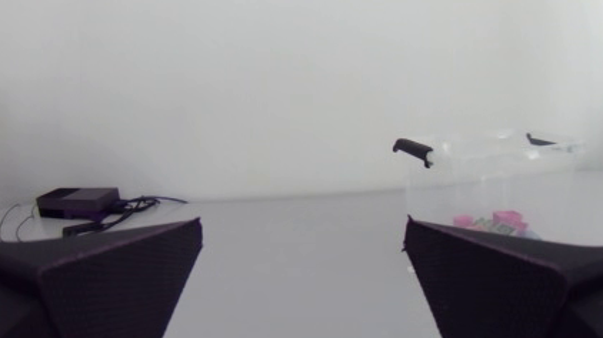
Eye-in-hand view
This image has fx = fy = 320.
From the viewpoint of this photo, the spot at pixel 547,50 is 715 mm away.
The range from the camera to the spot at pixel 310,143 is 786 mm.
The distance from the camera to the spot at pixel 293,226 is 641 mm.
The distance between the camera and the spot at pixel 346,63 comes out to 738 mm.
The vector from the spot at pixel 492,47 to the spot at pixel 547,50 has a length of 225 mm.
Seen from the camera, the spot at pixel 492,47 lies at a depth of 721 mm.
